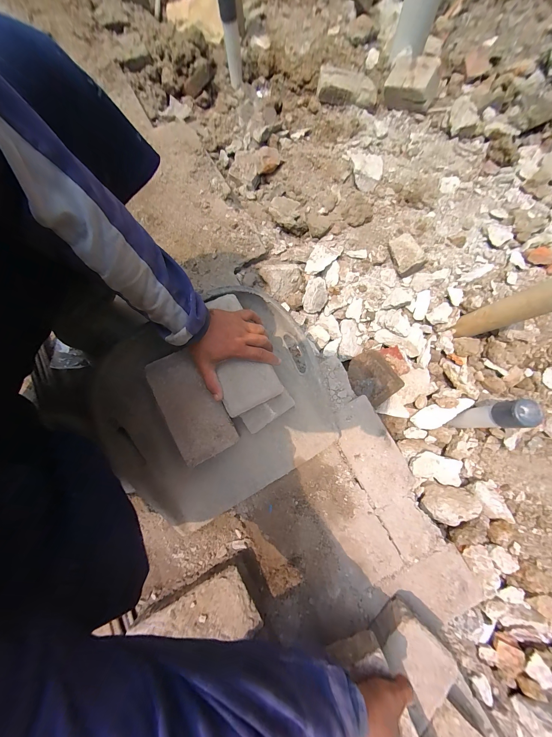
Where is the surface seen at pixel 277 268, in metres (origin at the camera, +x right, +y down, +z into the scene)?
(0.005, -0.256, 0.663)

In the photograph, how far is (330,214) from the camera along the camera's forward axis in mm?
776

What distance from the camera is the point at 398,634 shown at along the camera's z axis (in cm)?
41.1

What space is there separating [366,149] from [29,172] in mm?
964

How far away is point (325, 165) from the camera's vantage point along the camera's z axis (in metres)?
0.835

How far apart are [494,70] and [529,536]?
62.02 inches

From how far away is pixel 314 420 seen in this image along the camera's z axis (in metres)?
0.535

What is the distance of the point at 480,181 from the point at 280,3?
3.570ft

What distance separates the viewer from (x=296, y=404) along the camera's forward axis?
548mm

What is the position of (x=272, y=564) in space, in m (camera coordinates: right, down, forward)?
(-0.006, 0.375, 0.495)

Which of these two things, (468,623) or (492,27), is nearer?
(468,623)

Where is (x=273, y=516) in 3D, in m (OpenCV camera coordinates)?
(-0.005, 0.295, 0.514)

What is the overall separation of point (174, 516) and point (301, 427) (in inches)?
11.52

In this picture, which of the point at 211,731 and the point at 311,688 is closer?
the point at 211,731

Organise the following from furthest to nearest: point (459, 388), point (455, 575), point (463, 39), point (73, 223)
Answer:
point (463, 39)
point (459, 388)
point (455, 575)
point (73, 223)

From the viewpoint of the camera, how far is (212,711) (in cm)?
19.5

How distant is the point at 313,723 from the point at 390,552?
32.2cm

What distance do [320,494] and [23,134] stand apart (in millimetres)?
613

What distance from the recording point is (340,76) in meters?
0.900

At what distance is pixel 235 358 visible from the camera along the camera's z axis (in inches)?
17.61

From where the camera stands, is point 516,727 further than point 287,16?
No

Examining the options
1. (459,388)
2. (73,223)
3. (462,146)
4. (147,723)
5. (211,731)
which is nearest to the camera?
(147,723)

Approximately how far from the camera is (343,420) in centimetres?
55.7
